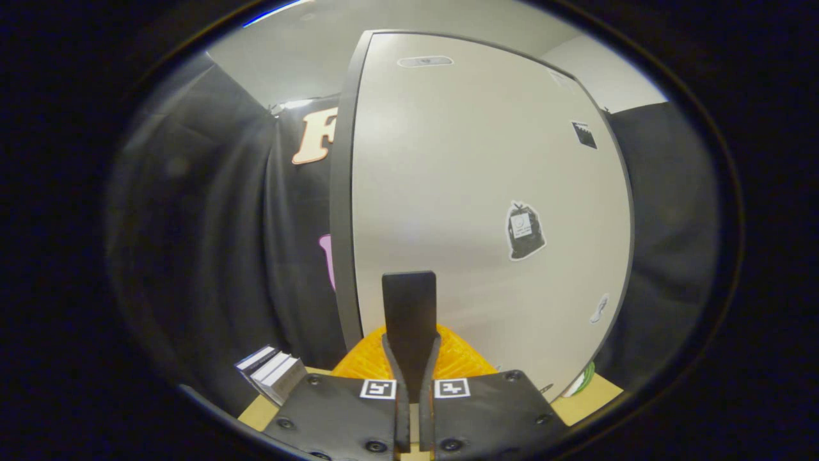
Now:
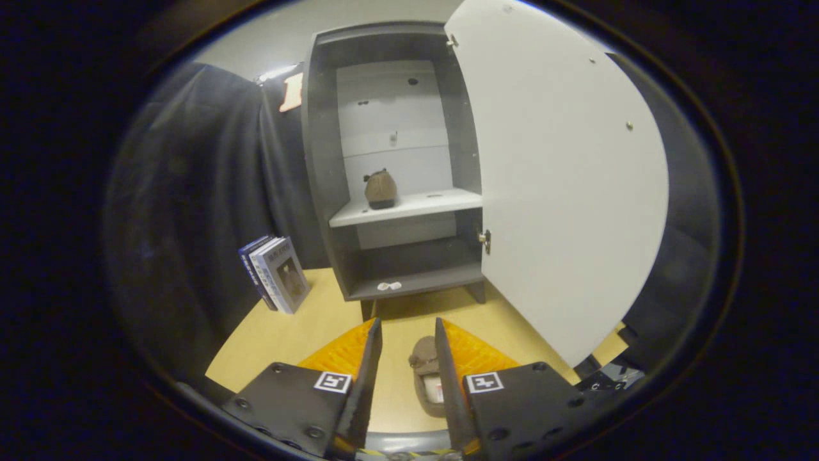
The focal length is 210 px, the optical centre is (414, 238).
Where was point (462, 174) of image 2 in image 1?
hidden
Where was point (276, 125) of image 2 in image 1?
[286, 180]
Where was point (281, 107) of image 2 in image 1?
[295, 157]
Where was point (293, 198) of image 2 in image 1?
[299, 281]
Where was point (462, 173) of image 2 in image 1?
hidden
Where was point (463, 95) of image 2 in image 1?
hidden
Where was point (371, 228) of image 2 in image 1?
hidden
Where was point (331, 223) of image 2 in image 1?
hidden
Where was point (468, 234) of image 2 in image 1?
hidden
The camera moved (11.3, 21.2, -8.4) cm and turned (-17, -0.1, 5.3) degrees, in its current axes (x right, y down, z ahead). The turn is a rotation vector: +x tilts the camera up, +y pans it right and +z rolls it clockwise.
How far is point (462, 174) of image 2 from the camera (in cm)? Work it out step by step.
In image 1: hidden, so can't triangulate
Depth by eye ≈ 55.8 cm
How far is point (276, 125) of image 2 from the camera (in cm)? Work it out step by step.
In image 1: (286, 180)
Lens distortion: too large to triangulate
Depth by eye ≈ 65.6 cm
